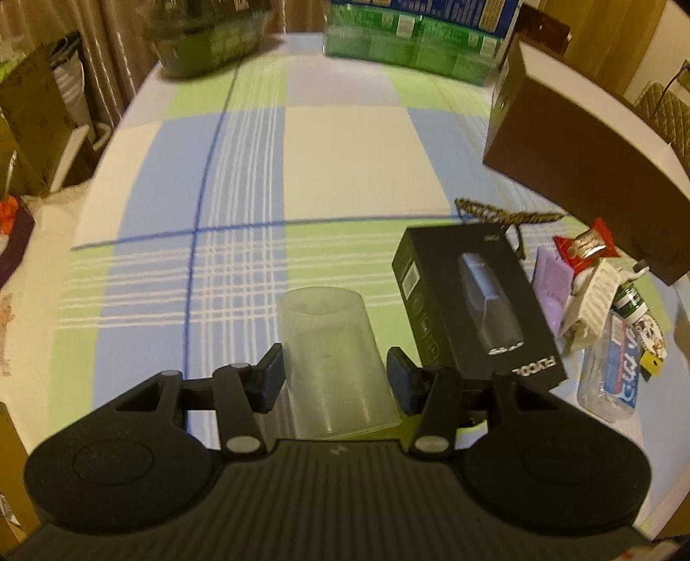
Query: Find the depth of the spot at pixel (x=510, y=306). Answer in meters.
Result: 0.176
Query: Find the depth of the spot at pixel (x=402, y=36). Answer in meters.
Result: 0.363
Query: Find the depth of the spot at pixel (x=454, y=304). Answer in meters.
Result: 0.173
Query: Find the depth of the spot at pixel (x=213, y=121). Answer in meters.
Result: 0.305
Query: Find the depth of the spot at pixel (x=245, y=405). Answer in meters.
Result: 0.076
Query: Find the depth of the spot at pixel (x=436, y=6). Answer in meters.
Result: 0.318
